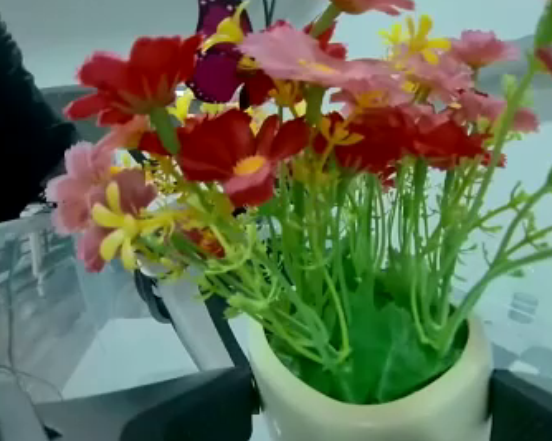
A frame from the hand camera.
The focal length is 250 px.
In this image, the depth of the spot at (551, 311) is roughly 31.7 centimetres.
From the spot at (541, 93) to the spot at (503, 304) it is 58.8 centimetres.
The camera is separated from the spot at (465, 268) by 59.3 centimetres.
Depth comparison of the spot at (541, 103) and the spot at (377, 33): the farther is the spot at (377, 33).
The distance between the lens and the spot at (541, 93) is 36.5 centimetres.
Of the spot at (516, 347) and the spot at (503, 304), the lower depth value goes to the spot at (516, 347).
